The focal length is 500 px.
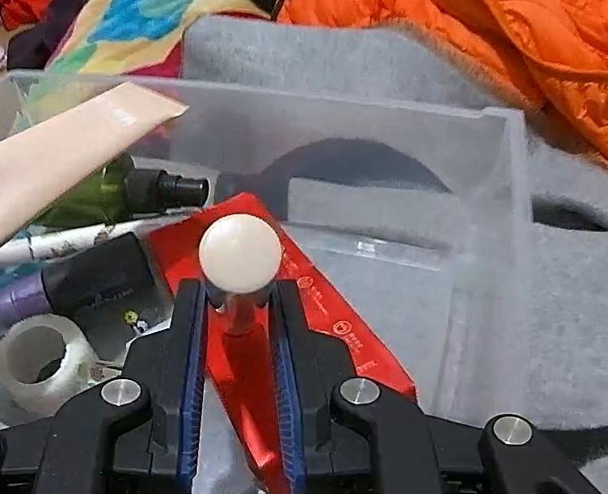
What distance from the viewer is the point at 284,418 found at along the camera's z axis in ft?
0.288

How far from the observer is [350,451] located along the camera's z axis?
0.078 metres

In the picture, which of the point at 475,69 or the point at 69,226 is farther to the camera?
the point at 475,69

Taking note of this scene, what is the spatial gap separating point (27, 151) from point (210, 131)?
0.296ft

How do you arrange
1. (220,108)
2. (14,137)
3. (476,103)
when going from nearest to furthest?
(14,137), (220,108), (476,103)

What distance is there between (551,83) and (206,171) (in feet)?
0.804

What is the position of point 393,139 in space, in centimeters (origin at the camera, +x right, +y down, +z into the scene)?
(3.6, -4.1, 19.1)

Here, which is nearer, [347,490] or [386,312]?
[347,490]

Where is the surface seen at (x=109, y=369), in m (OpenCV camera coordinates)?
(-0.072, 0.049, 0.178)

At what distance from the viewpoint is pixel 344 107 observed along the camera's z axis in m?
0.187

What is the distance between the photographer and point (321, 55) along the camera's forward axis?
12.64 inches

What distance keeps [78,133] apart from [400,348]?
0.147 m

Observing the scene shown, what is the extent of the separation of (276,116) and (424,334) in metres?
0.109

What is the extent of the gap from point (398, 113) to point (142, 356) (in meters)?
0.133

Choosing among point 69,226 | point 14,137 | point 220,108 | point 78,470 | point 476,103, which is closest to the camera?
point 78,470

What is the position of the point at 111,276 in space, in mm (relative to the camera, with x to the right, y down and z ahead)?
(-77, 13, 193)

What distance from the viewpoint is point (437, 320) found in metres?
0.204

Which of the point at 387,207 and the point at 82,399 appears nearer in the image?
the point at 82,399

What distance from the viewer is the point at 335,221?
236mm

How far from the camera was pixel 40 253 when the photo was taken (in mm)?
198

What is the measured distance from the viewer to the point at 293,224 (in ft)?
0.798

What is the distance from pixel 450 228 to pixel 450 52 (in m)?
0.191

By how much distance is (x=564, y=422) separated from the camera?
0.164 meters
